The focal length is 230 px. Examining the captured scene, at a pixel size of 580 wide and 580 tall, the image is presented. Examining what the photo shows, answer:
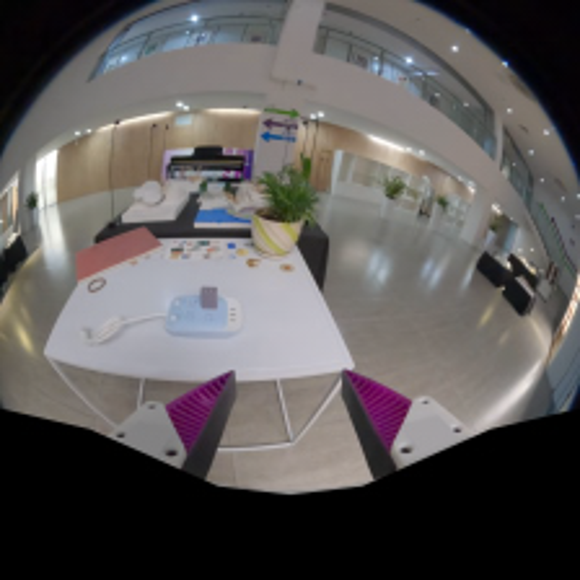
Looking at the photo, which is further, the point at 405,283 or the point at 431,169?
the point at 431,169

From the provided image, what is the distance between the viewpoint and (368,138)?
4741 millimetres

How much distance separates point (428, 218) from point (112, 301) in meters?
8.106

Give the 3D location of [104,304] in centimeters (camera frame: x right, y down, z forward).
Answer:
(-51.3, 4.2, 46.4)

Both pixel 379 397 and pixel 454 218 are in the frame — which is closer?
pixel 379 397

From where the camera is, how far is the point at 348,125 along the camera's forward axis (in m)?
3.912

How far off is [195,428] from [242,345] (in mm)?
399

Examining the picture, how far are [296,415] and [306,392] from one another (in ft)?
0.567

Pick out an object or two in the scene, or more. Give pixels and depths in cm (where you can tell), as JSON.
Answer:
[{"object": "white rectangular counter", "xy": [273, 337], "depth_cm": 50.6}, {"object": "white cable coil", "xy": [104, 327]}, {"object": "charger", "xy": [203, 314], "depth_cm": 48.1}]

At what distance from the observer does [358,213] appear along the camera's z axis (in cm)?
488.5

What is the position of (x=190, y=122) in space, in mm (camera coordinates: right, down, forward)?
(-2368, -3933, 3839)

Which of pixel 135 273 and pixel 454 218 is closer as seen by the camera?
pixel 135 273

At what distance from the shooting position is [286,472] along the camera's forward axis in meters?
0.811

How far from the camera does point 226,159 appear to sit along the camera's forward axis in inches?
133.31

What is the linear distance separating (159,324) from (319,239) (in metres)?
0.846

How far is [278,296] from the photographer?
636 millimetres

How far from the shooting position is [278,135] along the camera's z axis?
305.8 cm

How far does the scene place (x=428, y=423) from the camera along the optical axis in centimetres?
7.3
